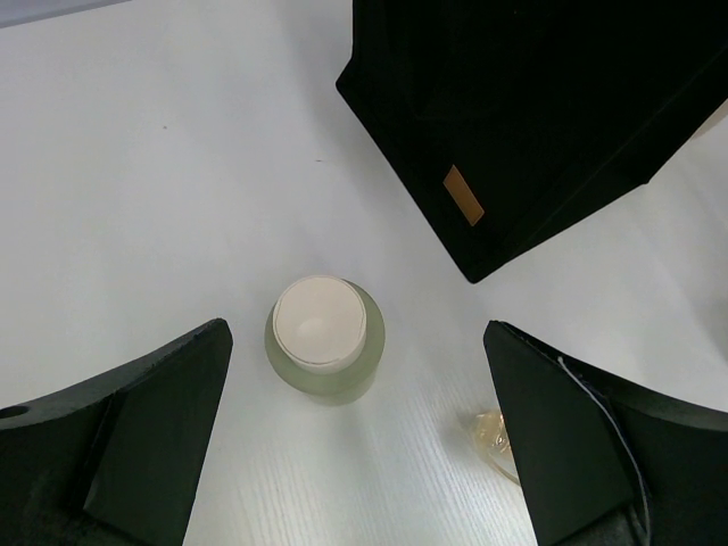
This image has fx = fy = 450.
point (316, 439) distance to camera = 13.7 inches.
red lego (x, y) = Not visible.
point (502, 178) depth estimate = 12.7 inches.
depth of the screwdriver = Screwdriver not found.
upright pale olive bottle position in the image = (324, 337)
